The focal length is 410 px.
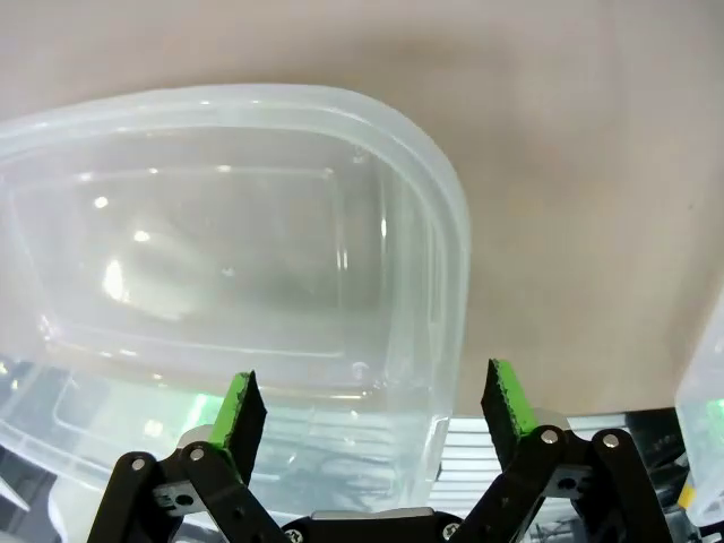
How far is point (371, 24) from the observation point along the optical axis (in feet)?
0.468

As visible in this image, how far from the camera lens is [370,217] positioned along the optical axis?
189 mm

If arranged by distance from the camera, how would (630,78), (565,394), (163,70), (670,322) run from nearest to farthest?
(630,78) → (163,70) → (670,322) → (565,394)

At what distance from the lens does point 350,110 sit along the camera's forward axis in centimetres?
16.0

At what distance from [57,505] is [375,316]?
0.382 meters

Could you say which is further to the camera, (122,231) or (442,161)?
(122,231)

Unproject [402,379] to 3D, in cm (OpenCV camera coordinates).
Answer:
(2.4, 6.0, 24.1)

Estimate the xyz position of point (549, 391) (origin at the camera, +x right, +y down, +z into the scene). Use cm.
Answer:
(11.9, 7.2, 23.7)

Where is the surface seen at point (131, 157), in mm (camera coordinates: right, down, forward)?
(-120, -63, 184)

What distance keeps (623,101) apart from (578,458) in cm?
14.8

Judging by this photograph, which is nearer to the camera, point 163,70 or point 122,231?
point 163,70

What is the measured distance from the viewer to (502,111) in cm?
15.5

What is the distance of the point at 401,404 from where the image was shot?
25.2cm

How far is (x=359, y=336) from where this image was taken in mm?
227

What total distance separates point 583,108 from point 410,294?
12.3 cm

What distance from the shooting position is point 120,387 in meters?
0.286

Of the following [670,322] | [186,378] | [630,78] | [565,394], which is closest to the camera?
[630,78]

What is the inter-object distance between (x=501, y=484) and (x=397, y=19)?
162mm

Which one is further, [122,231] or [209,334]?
[209,334]

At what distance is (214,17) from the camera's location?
0.145 meters

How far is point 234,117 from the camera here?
6.42 inches

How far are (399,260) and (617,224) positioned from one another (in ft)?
0.365

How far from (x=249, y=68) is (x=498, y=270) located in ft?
0.492
